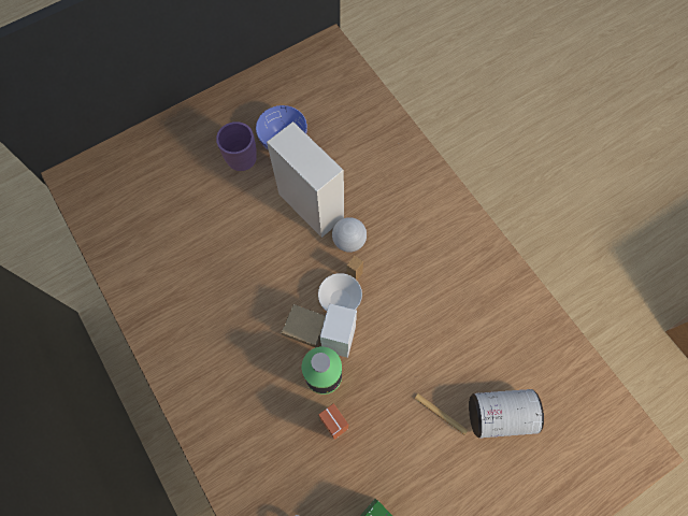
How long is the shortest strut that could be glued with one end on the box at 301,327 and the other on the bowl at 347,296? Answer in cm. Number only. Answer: 1.1
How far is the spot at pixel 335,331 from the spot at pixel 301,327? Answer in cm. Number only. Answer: 12.2
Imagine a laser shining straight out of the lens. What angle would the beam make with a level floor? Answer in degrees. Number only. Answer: 70
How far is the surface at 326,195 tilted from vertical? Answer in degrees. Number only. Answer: 0
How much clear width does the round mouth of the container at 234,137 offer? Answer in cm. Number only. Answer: 6.5
